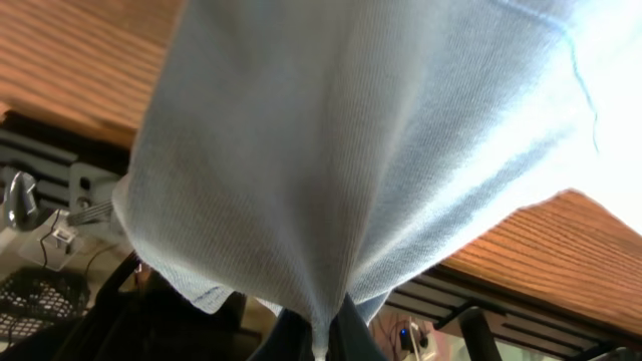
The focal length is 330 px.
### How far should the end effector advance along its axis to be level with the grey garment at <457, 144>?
~9.3 cm

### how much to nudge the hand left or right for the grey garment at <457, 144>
Right: 7.2 cm

